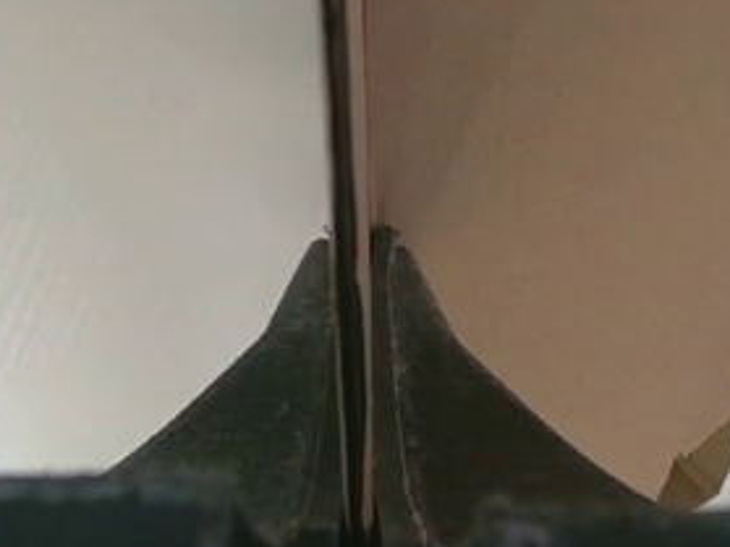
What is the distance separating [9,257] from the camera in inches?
11.89

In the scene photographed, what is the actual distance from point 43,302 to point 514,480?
256mm

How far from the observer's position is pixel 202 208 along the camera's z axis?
1.068 feet

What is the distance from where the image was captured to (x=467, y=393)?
0.095m

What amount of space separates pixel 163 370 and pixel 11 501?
318 mm

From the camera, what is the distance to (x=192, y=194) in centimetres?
32.1

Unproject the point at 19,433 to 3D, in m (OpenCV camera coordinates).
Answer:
(-0.099, 0.045, 0.332)

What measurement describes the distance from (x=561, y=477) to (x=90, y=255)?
253mm

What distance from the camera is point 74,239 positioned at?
30.9 centimetres

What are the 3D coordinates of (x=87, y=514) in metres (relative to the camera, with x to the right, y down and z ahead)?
(-0.008, 0.007, 0.034)

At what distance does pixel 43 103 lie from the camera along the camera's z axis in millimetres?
285

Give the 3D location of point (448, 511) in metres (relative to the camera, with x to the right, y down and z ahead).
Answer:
(0.005, 0.014, 0.070)

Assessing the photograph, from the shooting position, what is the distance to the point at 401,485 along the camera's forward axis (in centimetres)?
7.6

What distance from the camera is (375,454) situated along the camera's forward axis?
0.272 feet

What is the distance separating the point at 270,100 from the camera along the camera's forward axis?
318mm
